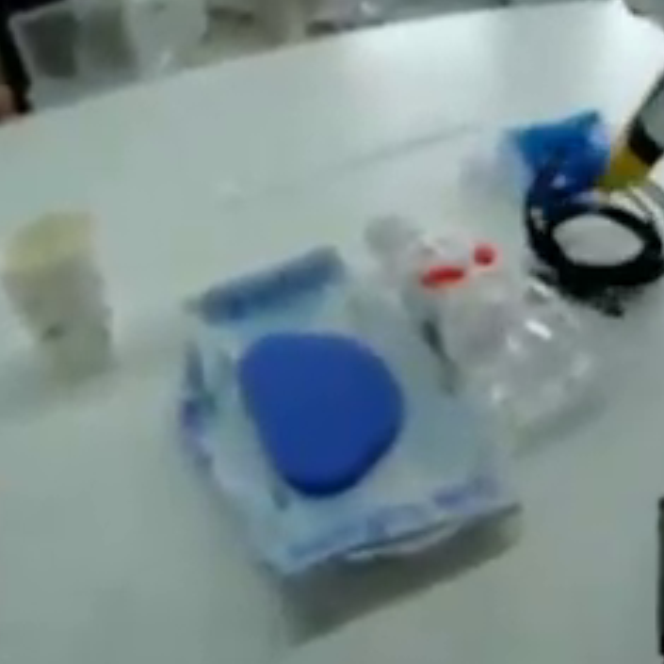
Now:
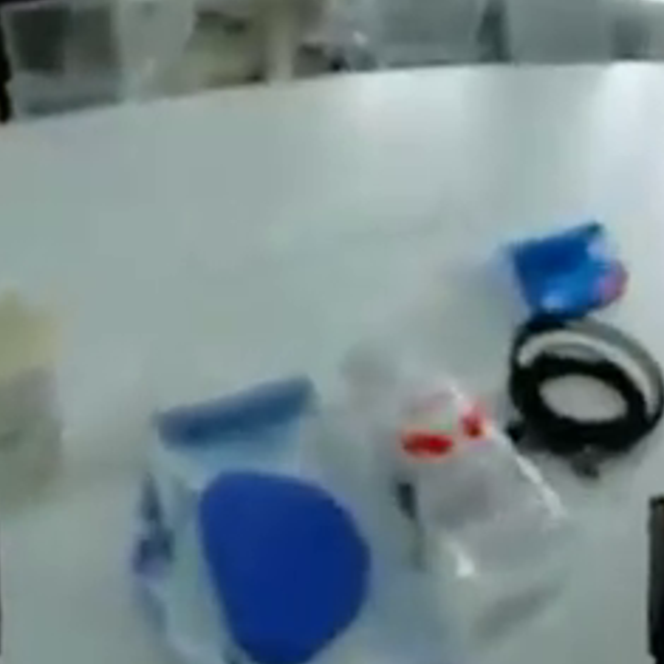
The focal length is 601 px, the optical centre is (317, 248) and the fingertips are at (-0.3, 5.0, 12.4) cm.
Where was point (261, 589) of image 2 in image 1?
[301, 430]
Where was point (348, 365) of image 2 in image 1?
[372, 235]
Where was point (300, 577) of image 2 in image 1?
[338, 416]
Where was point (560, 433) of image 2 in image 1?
[582, 280]
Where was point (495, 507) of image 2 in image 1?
[523, 342]
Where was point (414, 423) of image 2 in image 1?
[433, 259]
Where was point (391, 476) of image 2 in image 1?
[418, 320]
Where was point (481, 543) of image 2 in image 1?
[512, 373]
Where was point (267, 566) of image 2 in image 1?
[305, 410]
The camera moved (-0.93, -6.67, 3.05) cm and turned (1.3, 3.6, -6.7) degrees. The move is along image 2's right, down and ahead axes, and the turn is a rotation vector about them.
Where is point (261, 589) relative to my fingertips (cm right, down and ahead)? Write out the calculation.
Same point in image 1: (301, 430)
Lens distortion: too large to triangulate
Estimated depth: about 23.8 cm
Right of the camera: about -2.5 cm
Down from the camera: about 15.3 cm
From the fingertips = (right, down, depth) - fingertips = (-2.5, 15.3, 23.8) - (-0.3, 5.0, 12.4) = (-2.2, 10.3, 11.4) cm
Would the fingertips close on that exact spot? no
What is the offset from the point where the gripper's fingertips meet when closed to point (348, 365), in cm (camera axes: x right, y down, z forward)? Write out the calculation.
Same point in image 1: (372, 235)
Lens distortion: small
Without the rotation = (372, 235) rotated by (-1.3, -3.6, 6.7) degrees = (335, 253)
Shift in y = 253 - 365 = -112 px
Pixels from centre = 253 - 248 = 5 px
Depth = (focal length * move down - pixels from centre * move ahead) / shift = (601 * (-6.67) - 5 * 3.05) / (-112) = (-4008.67 - 15.25) / (-112) = -4023.92 / (-112) = 35.9 cm
Right of the camera = (x - centre x) * depth / focal length = (348 - 317) * 35.9 / 601 = 1.9 cm
Down from the camera = (y - centre y) * depth / focal length = (365 - 248) * 35.9 / 601 = 7.0 cm
From the fingertips = (right, down, depth) - fingertips = (1.9, 7.0, 35.9) - (-0.3, 5.0, 12.4) = (2.2, 2.0, 23.5) cm
Would the fingertips close on that exact spot? no
